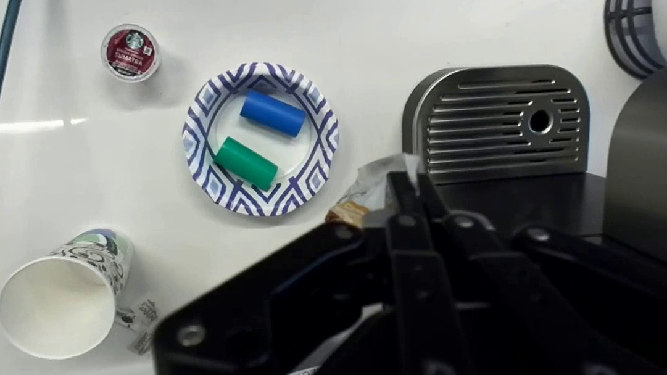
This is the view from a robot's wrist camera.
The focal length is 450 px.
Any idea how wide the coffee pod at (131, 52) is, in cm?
Around 4.8 cm

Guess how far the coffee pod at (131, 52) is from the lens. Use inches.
Around 15.7 in

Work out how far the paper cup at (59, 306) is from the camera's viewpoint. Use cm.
Around 41.2 cm

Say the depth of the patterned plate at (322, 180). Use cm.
Around 45.6 cm

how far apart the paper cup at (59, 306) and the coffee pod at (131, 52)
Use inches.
Around 9.4 in

